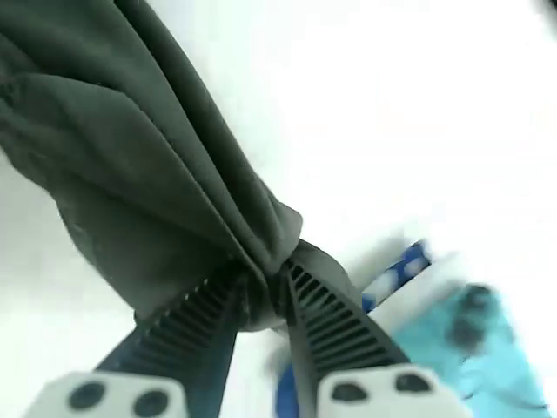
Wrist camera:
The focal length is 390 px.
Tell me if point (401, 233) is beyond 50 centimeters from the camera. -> no
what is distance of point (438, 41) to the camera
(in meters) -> 0.278 meters
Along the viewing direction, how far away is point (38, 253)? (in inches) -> 8.6 inches
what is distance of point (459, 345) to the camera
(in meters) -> 0.211 meters
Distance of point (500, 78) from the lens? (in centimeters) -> 29.5 centimeters
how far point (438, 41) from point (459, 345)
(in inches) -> 8.0 inches
